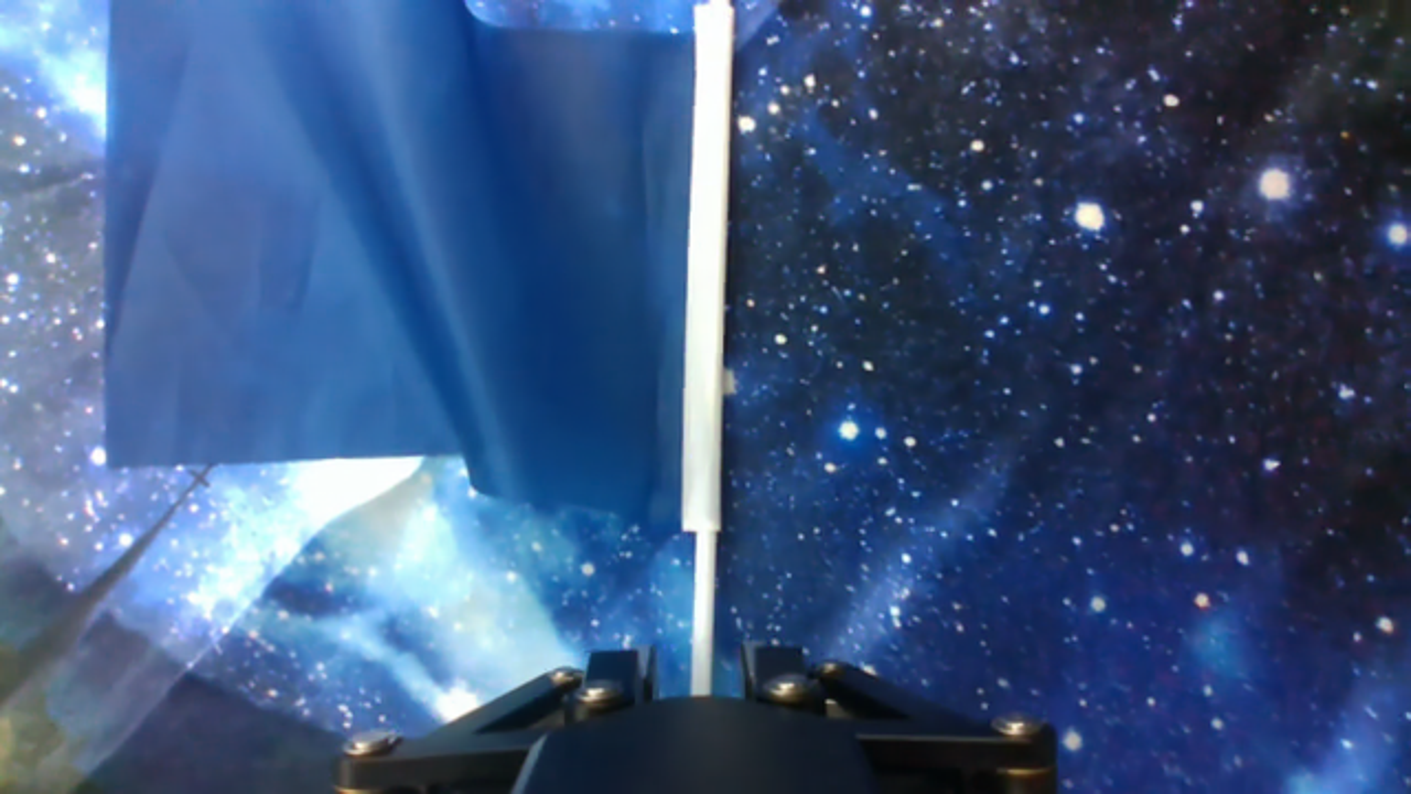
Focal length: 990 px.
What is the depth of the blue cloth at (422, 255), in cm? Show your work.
Real size ≈ 15.9 cm
Edges: (106, 246), (685, 264)
Size in pixels = √((685 - 106)² + (264 - 246)²) = 579 px
Depth = focal length · real size / size in pixels = 990 · 15.9 / 579 = 27.2 cm
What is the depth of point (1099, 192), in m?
0.280
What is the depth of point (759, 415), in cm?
27.5
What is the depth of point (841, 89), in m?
0.281
